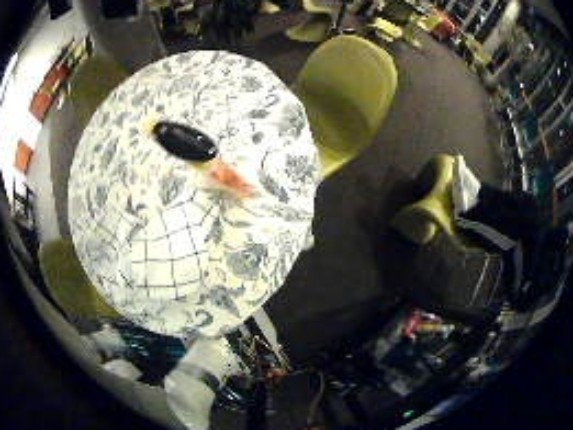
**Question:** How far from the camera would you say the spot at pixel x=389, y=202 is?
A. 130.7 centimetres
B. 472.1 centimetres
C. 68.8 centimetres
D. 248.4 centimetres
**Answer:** A.

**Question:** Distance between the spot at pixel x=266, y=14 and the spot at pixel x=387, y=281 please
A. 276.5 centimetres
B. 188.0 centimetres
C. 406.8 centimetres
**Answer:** C.

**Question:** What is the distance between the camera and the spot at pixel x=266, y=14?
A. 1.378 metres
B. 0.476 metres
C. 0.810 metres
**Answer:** A.

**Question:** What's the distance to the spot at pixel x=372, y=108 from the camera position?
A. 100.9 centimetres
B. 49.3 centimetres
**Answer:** B.

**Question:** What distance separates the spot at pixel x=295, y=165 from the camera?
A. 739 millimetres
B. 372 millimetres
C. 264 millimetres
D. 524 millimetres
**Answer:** B.

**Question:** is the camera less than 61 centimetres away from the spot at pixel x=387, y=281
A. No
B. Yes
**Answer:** A.

